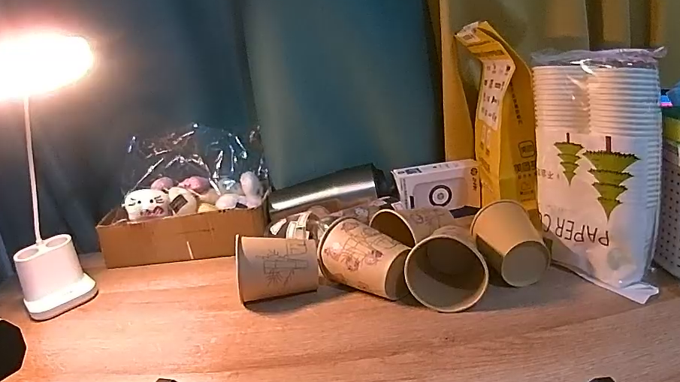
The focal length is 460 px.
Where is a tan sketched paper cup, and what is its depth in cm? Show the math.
Position in the image: (271, 267)
Edge pixels: (237, 270), (318, 265)
Size in pixels = sqrt((318 - 237)**2 + (270 - 265)**2) = 81 px
Real size ~ 8.3 cm
Distance = focal length * real size / size in pixels = 460 * 8.3 / 81 = 47.1 cm
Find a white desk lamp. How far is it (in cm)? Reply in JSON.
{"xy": [25, 64], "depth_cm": 37.1}
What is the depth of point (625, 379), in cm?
29.7
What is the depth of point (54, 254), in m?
0.491
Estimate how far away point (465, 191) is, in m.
0.651
